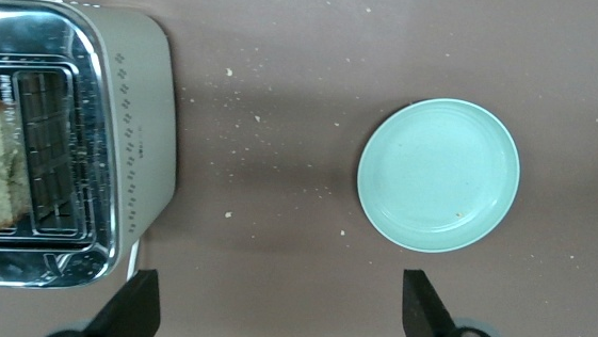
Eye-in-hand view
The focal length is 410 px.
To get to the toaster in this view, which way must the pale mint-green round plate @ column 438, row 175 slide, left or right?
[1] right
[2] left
2
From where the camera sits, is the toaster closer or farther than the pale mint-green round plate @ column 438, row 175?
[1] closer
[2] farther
1
